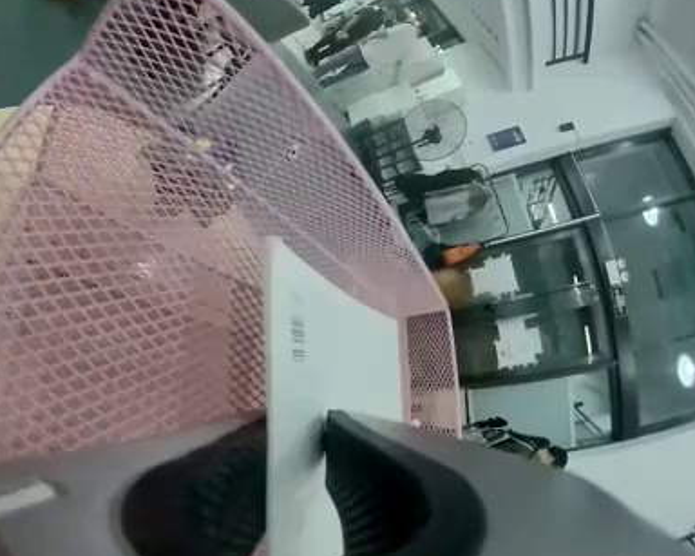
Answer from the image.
Query: Has the point at <456, 270> got more than 7 ft of space between it and the camera? (Y/N)
Result: Y.
Query: What's the straight distance from the point at <563, 245> over to the point at <543, 323>? No need to be exact. Tell me briefly.
Result: It comes to 3 ft.
Query: Depth to the point at <359, 138>, please. No need to be exact. Tell me briefly.
Result: Approximately 13 ft.
Query: What is the distance between the camera and the point at <406, 115>? No need to be exact. Tell me briefly.
Result: Its depth is about 11 ft.
Query: Can you tell me which is farther away, the point at <543, 323> or the point at <467, 115>? Tell me briefly.
Result: Probably the point at <467, 115>.
Query: In the actual world, the point at <359, 138> is how far from the point at <467, 115>? No need to be exact. Tell me briefly.
Result: That's roughly 5 ft.
